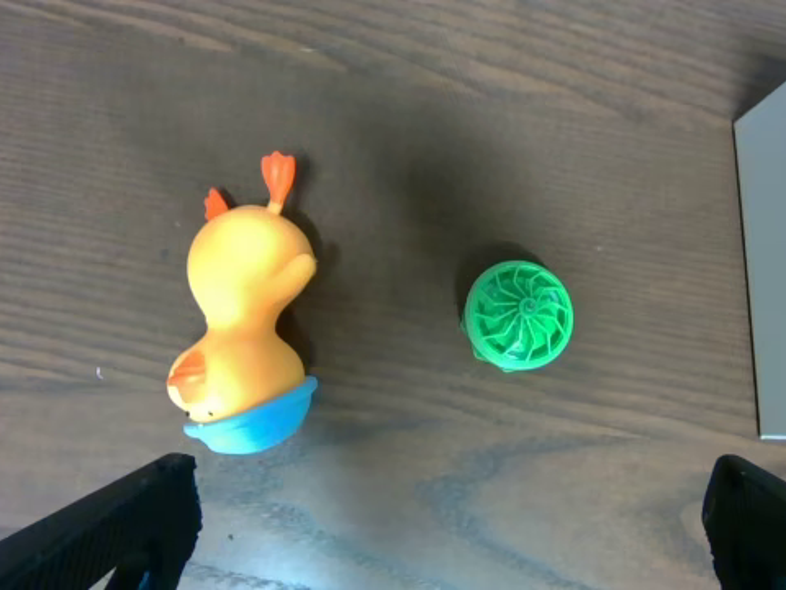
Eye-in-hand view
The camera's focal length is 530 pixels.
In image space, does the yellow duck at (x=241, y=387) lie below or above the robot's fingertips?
above
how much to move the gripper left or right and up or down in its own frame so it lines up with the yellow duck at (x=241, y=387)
left 8 cm, down 5 cm
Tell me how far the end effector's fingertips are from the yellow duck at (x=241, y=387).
13 cm
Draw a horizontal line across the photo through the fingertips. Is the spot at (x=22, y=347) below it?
no
